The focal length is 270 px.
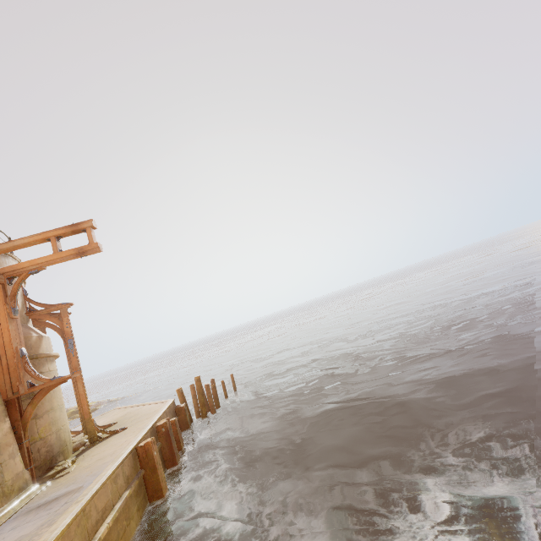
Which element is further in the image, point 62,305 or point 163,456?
point 62,305

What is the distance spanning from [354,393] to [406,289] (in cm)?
5009

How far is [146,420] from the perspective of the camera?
994 cm

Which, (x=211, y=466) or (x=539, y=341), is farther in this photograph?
(x=539, y=341)

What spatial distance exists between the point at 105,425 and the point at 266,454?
22.0 ft

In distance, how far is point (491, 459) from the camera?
19.7 feet

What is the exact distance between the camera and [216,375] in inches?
1201

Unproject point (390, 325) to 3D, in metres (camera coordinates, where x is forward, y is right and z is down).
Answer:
(24.42, 10.88, 5.00)

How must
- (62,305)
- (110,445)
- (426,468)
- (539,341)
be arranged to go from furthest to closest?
(539,341) → (62,305) → (110,445) → (426,468)

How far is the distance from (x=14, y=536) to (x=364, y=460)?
7.61 m

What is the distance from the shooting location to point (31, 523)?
5.02m

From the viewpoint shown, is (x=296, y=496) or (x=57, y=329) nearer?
(x=296, y=496)

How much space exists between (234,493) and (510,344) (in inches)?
490

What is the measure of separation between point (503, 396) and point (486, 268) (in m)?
45.0

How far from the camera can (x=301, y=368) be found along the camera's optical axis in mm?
20109

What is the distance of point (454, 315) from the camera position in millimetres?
20047

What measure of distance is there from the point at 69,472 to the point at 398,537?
7917mm

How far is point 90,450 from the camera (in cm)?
859

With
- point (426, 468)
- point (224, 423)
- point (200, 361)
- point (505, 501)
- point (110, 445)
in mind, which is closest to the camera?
point (505, 501)

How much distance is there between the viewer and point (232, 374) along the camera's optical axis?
617 inches

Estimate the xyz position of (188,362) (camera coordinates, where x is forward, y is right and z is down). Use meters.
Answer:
(65.62, -20.00, 22.25)

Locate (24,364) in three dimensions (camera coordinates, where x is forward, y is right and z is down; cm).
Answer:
(726, -659, 253)

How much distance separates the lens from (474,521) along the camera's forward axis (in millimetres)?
4531
